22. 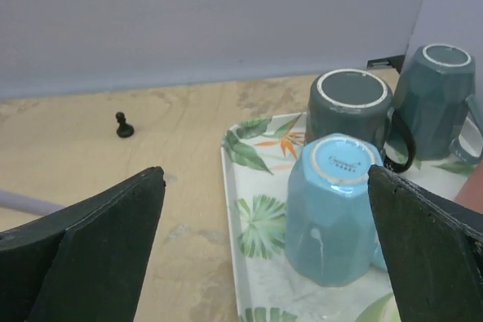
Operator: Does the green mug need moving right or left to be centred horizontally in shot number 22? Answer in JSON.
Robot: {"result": "left"}
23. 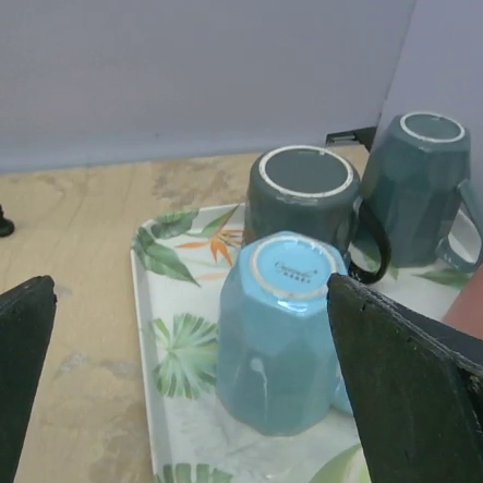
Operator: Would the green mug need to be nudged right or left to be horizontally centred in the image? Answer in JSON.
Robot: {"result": "left"}
